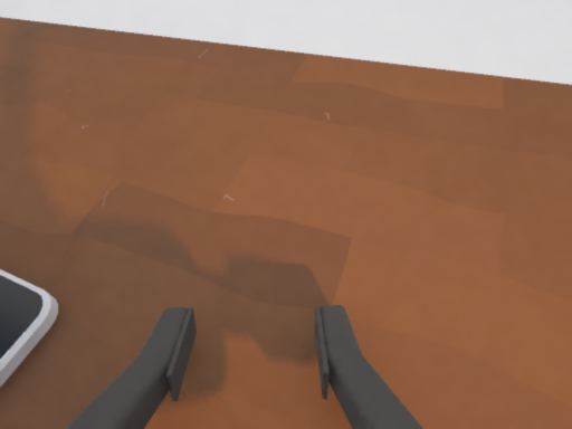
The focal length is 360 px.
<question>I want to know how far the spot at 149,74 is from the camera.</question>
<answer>25.4 centimeters</answer>
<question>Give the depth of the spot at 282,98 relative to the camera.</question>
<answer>22.2 centimeters</answer>
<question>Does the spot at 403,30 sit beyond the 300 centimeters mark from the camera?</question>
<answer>no</answer>
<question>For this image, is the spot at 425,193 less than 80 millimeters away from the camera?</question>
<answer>no</answer>
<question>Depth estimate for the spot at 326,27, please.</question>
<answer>228.7 centimeters</answer>
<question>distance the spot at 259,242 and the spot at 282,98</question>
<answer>10.7 centimeters</answer>
